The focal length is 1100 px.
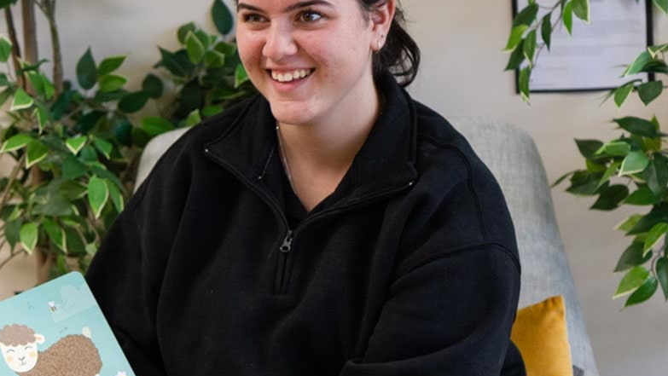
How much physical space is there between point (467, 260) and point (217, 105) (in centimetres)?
94

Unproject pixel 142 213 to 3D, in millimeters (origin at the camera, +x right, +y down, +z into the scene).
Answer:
(-287, 38, 1635)

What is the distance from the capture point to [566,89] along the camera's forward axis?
2255 millimetres

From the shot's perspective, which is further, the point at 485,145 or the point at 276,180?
the point at 485,145

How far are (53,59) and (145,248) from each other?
2.58 feet

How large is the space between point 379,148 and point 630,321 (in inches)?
42.8

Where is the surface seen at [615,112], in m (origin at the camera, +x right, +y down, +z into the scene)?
(0.57, -0.16, 2.28)

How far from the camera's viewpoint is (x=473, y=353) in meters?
1.37

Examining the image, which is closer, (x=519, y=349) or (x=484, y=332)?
(x=484, y=332)

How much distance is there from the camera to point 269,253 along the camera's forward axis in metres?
1.51

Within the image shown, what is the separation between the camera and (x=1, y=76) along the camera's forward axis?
2048mm

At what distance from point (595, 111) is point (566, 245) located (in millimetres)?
291

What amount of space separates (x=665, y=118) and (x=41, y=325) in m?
1.39

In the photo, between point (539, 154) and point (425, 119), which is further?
point (539, 154)

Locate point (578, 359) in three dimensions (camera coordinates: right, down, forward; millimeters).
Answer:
(413, 290, 1876)

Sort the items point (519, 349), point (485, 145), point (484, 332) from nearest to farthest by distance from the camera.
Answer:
point (484, 332) → point (519, 349) → point (485, 145)

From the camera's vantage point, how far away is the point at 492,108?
229cm

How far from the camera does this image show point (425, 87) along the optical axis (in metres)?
2.29

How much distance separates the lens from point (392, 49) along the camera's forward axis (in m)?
1.68

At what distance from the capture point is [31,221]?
2.11 m

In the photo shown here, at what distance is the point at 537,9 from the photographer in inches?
76.4

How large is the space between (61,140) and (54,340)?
69cm

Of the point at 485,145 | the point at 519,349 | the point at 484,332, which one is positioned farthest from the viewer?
the point at 485,145
